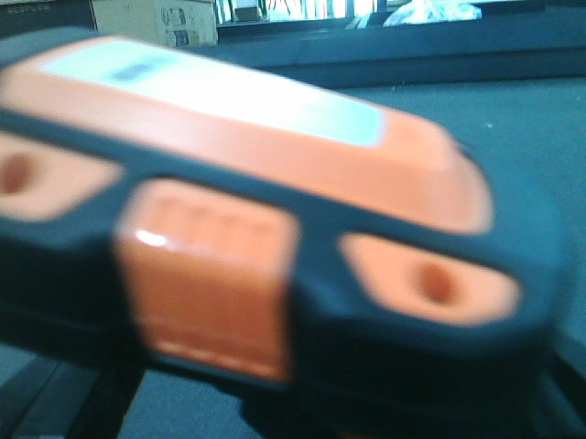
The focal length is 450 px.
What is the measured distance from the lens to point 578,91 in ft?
1.942

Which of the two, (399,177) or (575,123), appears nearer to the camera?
(399,177)

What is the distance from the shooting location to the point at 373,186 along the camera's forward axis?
6.2cm

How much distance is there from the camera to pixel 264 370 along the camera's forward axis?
0.062m

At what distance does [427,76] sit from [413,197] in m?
0.661

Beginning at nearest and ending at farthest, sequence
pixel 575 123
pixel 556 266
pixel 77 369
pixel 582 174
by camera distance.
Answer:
pixel 556 266 → pixel 77 369 → pixel 582 174 → pixel 575 123

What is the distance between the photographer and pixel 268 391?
65 mm

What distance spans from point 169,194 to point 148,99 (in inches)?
0.67

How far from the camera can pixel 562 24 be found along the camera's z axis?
599 mm

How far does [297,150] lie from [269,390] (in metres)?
0.034

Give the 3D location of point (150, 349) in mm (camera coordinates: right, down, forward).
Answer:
(-19, 20, 64)

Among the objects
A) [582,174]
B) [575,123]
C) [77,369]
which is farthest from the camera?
[575,123]

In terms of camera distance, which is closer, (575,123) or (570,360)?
(570,360)

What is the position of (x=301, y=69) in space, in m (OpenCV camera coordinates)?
(0.019, -0.208, 0.702)

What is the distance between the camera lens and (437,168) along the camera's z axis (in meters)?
0.064

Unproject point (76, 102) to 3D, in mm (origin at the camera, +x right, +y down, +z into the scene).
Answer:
(-29, -14, 64)

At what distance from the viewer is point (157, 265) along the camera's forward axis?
0.055 meters

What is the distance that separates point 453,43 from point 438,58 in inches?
1.06

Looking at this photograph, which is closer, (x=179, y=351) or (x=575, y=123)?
(x=179, y=351)

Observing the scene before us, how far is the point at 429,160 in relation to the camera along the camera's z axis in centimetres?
6.5

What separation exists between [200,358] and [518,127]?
0.528 metres

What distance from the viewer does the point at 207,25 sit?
94.5 centimetres

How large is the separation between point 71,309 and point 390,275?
4.0 centimetres
